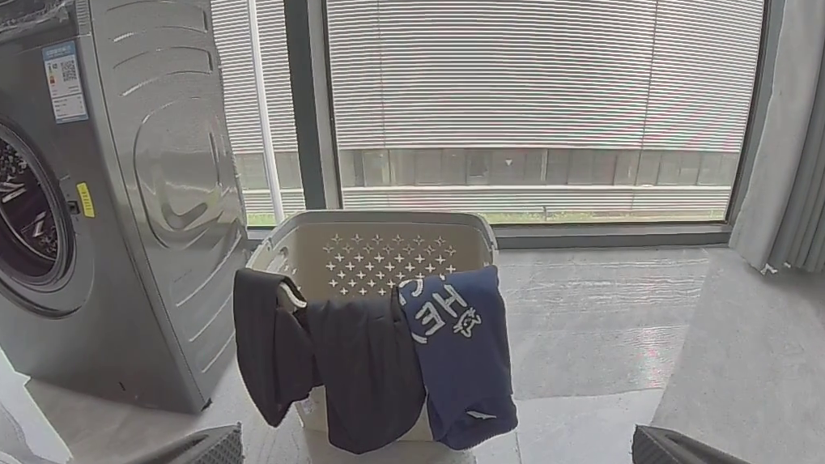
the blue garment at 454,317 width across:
4.8 inches
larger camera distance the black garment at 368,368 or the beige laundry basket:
the beige laundry basket
